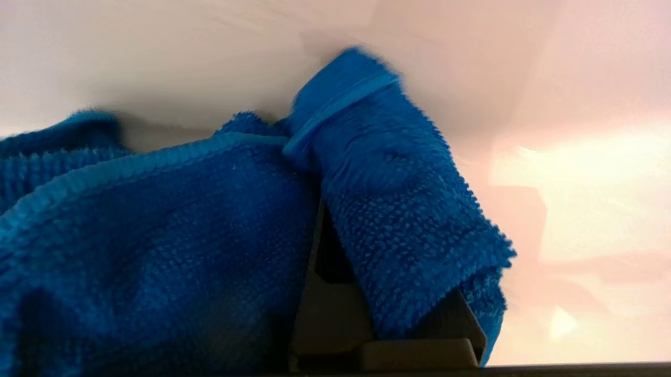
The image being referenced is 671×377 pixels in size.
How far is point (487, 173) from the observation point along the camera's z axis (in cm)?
14.2

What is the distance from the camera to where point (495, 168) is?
14.1 centimetres

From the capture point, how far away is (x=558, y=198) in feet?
0.47
